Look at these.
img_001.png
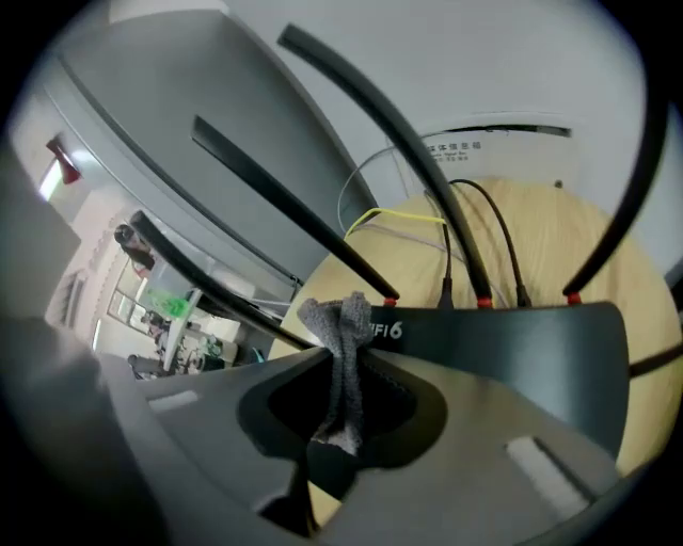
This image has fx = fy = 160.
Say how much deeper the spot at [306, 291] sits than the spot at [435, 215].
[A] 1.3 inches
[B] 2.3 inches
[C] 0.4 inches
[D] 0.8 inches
B
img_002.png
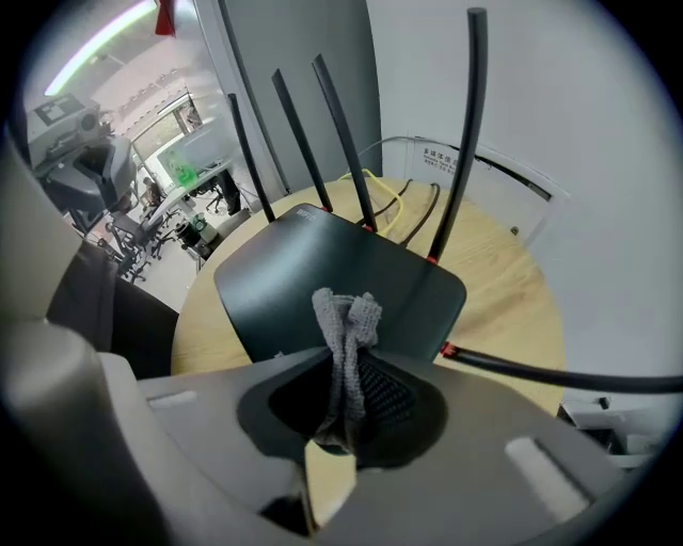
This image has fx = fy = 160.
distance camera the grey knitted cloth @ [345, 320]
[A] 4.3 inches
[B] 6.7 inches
A
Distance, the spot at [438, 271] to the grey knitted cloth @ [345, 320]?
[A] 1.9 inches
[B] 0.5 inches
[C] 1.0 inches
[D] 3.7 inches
D
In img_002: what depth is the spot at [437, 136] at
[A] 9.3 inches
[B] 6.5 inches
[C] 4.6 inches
A
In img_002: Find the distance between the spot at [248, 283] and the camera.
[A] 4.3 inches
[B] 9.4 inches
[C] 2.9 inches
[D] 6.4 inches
D
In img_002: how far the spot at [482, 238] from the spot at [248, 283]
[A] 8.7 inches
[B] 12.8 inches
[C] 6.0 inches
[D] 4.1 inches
B
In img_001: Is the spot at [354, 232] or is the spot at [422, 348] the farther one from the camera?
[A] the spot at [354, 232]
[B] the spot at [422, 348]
A
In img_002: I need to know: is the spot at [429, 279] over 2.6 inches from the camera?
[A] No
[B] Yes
B
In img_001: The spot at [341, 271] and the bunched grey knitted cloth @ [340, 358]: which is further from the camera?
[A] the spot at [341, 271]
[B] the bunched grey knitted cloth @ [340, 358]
A
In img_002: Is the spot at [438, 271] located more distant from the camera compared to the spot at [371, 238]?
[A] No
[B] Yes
A
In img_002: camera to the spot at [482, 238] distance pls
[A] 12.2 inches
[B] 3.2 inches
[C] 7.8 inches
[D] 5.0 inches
C
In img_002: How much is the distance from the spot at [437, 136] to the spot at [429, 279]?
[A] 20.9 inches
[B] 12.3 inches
B
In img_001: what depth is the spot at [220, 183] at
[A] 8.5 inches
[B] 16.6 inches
A
